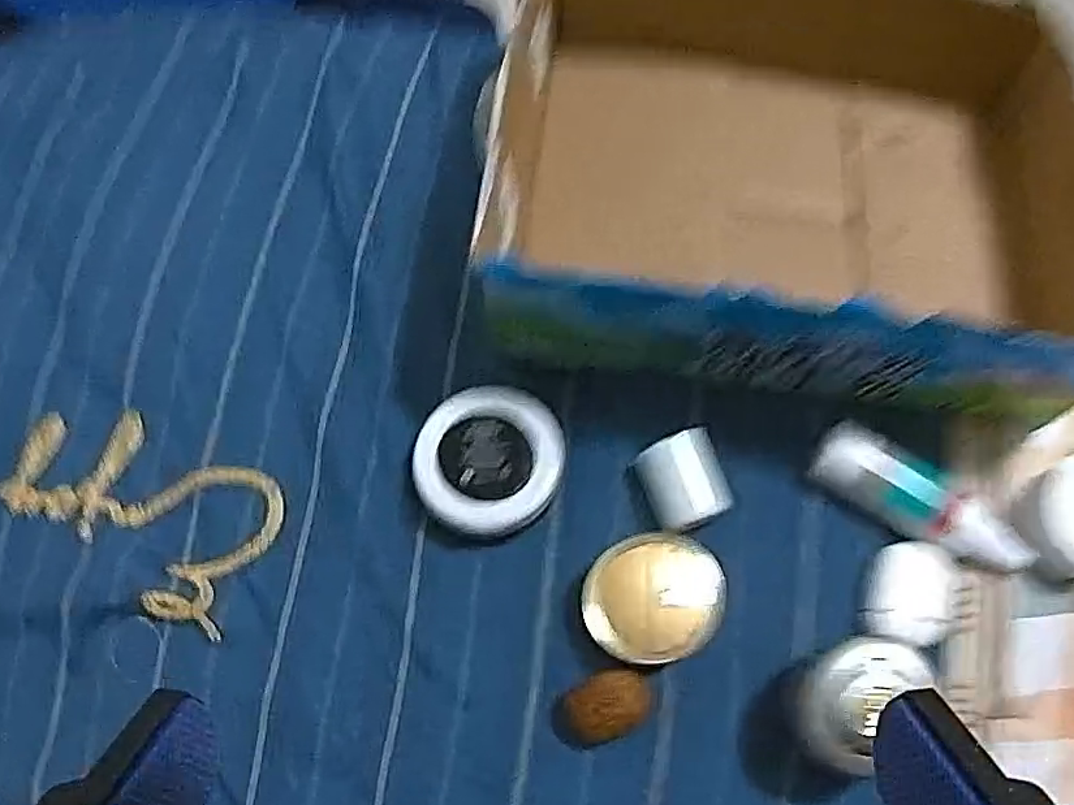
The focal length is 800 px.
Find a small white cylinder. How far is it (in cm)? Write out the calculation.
Position in the image: (682, 477)
Edges: (664, 438), (701, 524)
Size in pixels = sqrt((701 - 664)^2 + (524 - 438)^2) = 94 px
Physical size ≈ 4.5 cm
Depth = focal length * physical size / size in pixels = 800 * 4.5 / 94 = 38.3 cm
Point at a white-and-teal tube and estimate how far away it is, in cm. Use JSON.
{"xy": [910, 494], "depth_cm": 36.8}
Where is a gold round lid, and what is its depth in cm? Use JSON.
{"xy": [652, 598], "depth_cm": 35.5}
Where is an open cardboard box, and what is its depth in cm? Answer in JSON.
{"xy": [799, 189], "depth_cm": 44.5}
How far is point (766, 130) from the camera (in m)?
0.46
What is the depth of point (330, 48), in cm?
48.5
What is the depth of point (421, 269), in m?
0.43
